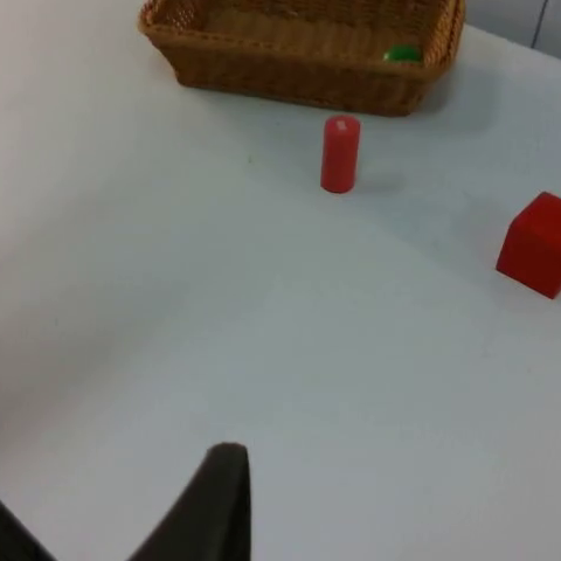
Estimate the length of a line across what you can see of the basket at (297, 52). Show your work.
True size ~ 26.5 cm
Edge pixels: (166, 57), (454, 57)
Size in pixels = 454 - 166 = 288 px
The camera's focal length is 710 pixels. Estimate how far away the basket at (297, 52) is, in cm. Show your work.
Depth = focal length * true size / size in pixels = 710 * 26.5 / 288 = 65.3 cm
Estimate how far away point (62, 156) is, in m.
0.64
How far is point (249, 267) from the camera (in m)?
0.55
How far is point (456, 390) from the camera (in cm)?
47.1
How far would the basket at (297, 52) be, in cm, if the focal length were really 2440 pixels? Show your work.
Depth = focal length * true size / size in pixels = 2440 * 26.5 / 288 = 224.5 cm
